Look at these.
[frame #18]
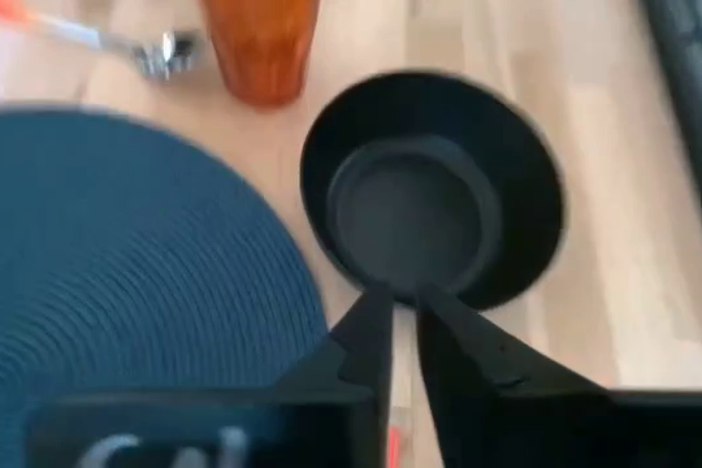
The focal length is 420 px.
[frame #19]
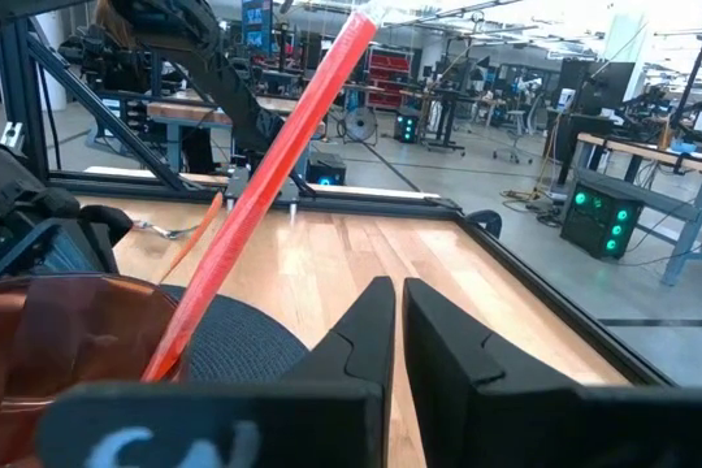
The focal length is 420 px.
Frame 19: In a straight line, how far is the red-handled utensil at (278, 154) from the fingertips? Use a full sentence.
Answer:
Measured from the fingertips, the red-handled utensil at (278, 154) is 4.8 centimetres away.
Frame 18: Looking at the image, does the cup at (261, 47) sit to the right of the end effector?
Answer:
no
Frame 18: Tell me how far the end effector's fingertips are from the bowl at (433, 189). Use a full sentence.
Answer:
The straight-line distance between the gripper tips and the bowl at (433, 189) is 23.3 centimetres.
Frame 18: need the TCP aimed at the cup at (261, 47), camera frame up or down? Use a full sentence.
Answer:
Judging by the wrist camera, the tool tip reaches alignment with the cup at (261, 47) by moving up.
